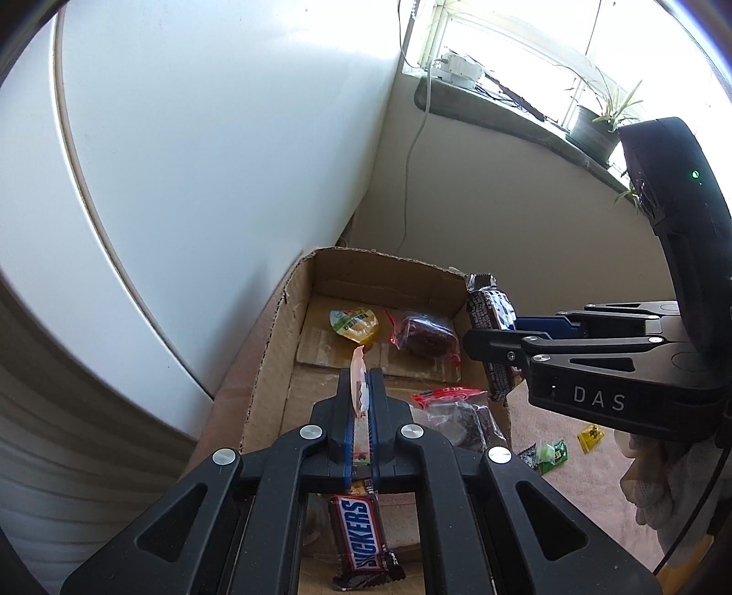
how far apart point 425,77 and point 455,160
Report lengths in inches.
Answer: ~8.2 inches.
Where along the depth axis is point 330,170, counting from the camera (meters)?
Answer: ~0.338 meters.
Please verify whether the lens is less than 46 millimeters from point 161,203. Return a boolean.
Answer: False
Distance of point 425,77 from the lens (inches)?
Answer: ~17.5 inches.
